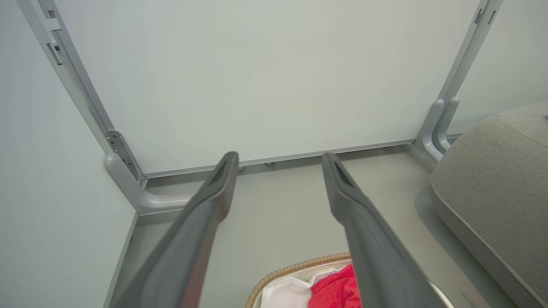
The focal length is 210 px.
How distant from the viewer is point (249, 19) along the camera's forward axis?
425mm

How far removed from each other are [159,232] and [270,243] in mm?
302

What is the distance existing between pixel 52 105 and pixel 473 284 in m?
0.892

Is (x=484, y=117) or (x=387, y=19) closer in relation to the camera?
(x=387, y=19)

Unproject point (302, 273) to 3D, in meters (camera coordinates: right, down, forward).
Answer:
(0.047, 0.216, 0.355)

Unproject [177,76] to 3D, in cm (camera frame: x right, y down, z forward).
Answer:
(-21.6, -15.9, 46.4)

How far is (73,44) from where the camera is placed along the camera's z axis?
384 millimetres

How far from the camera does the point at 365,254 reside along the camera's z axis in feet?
0.212

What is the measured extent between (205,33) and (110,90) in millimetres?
250

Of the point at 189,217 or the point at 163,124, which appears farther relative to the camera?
the point at 163,124

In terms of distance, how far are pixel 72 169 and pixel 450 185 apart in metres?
0.757

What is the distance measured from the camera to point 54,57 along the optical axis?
307mm

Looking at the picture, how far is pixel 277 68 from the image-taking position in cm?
49.9

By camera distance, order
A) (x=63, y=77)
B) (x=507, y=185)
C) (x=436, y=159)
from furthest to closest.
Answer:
(x=436, y=159) → (x=507, y=185) → (x=63, y=77)

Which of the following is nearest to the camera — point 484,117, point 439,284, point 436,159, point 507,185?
point 507,185

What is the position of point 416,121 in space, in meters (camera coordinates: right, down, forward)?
(0.484, -0.088, 0.705)

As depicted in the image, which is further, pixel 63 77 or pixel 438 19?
pixel 438 19

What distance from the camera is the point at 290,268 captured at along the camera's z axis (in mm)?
347

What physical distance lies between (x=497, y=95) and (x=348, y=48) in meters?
0.644

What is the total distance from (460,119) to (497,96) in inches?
5.65

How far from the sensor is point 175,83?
0.471m

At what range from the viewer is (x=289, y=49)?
479mm

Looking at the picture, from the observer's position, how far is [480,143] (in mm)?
414
